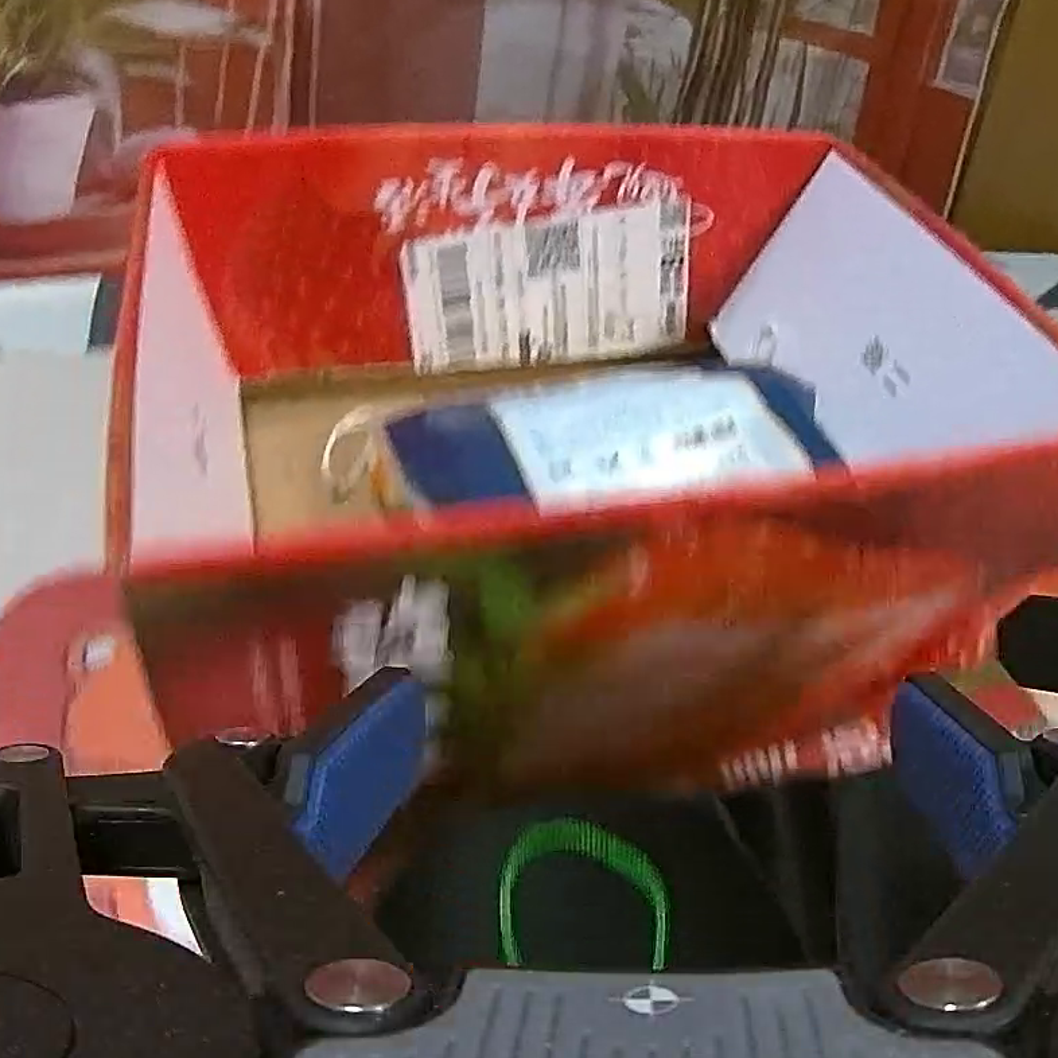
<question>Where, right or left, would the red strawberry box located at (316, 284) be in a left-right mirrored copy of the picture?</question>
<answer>right</answer>
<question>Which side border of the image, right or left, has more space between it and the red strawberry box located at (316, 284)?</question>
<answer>right</answer>
